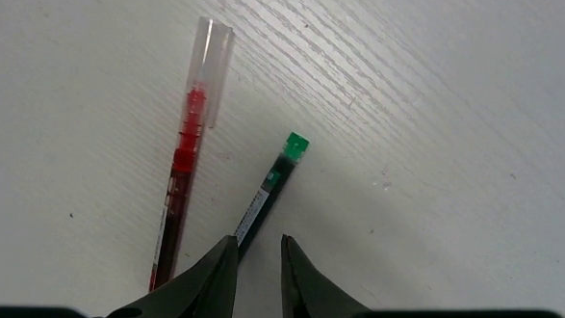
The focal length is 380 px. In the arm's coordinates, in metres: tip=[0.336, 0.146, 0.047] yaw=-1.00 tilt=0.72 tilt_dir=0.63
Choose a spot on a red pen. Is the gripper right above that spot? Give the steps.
Red pen: pixel (213, 38)
Spot straight below the gripper: (265, 226)
Gap right in the image ≈ -0.023 m
Gap up in the image ≈ 0.085 m
Image right, in the arm's axes = (cos(yaw), sin(yaw)) = (cos(-1.00), sin(-1.00)) = (0.540, -0.841)
Image up, in the arm's axes = (-sin(yaw), cos(yaw)) = (0.841, 0.540)
Move = gap right * image right + gap up * image up = -0.023 * (0.540, -0.841) + 0.085 * (0.841, 0.540) = (0.059, 0.065) m
Target = tip + move = (0.336, 0.146) + (0.059, 0.065) = (0.395, 0.211) m
Length of the move = sqrt(0.059^2 + 0.065^2) = 0.088 m
Lined up (within 0.02 m)? 0.088 >= 0.02, so no
